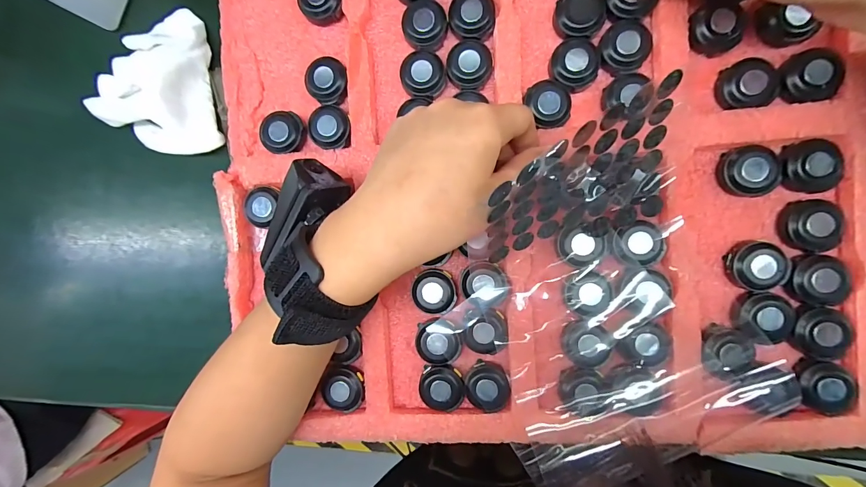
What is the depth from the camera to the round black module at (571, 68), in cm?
22.8
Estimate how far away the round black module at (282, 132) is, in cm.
25.3
